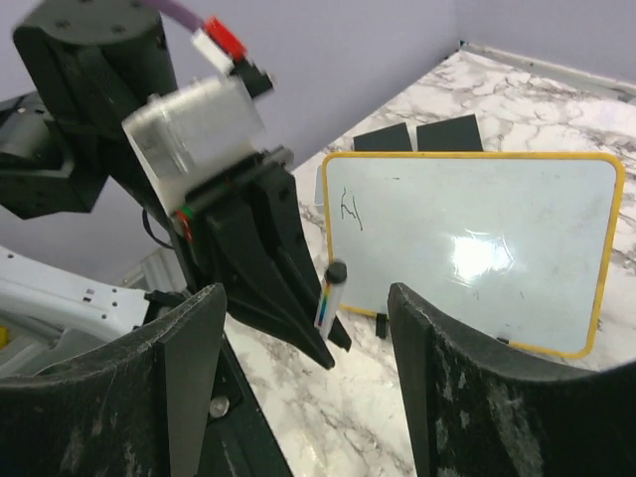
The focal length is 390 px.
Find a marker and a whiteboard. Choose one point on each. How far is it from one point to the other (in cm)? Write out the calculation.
Marker: at (334, 280), depth ≈ 17.5 cm
Whiteboard: at (500, 238), depth ≈ 39.6 cm
Offset across the image ≈ 17.8 cm
Depth offset = 39.6 - 17.5 = 22.1 cm
Distance = √(offset across the image² + depth offset²) = √(17.8² + 22.1²) = 28.4 cm
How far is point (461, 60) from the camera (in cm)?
79.2
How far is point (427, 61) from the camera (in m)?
0.85
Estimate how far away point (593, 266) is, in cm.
36.1
